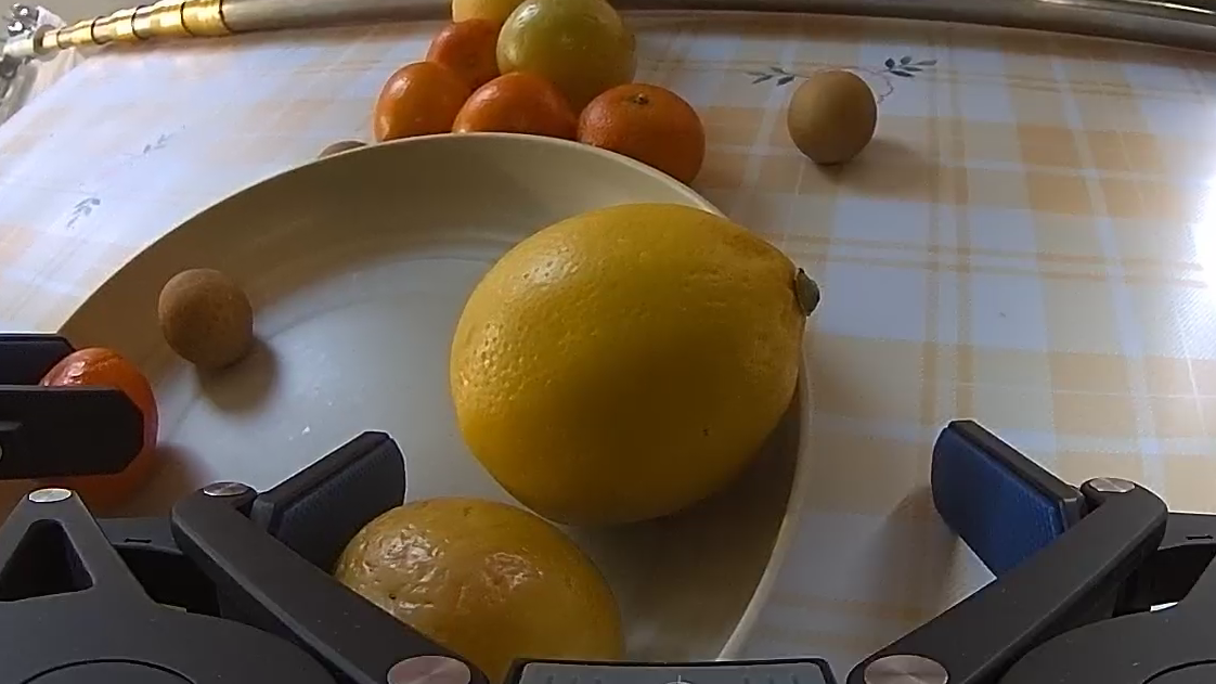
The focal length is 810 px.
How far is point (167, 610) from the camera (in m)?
0.06
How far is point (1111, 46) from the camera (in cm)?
28.5
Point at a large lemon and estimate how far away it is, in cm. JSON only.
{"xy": [625, 360], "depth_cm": 11.8}
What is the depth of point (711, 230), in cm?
13.2
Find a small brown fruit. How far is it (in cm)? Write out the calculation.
Position in the image: (829, 115)
Edges: (799, 149), (865, 83)
Apparent size = sqrt((865 - 799)**2 + (149 - 83)**2) = 93 px
Physical size ~ 2.8 cm
Depth = focal length * physical size / apparent size = 810 * 2.8 / 93 = 24.4 cm
